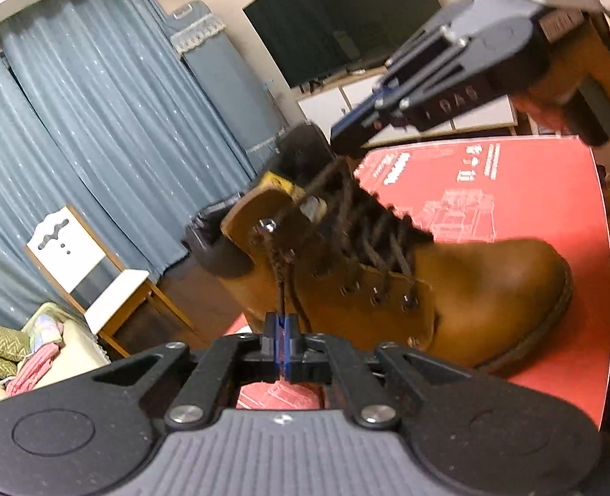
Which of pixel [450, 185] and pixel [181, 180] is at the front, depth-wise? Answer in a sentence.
Pixel [450, 185] is closer to the camera.
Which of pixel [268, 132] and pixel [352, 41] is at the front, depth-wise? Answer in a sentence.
Pixel [352, 41] is closer to the camera.
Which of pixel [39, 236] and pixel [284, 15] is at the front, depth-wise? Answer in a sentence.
Pixel [39, 236] is closer to the camera.
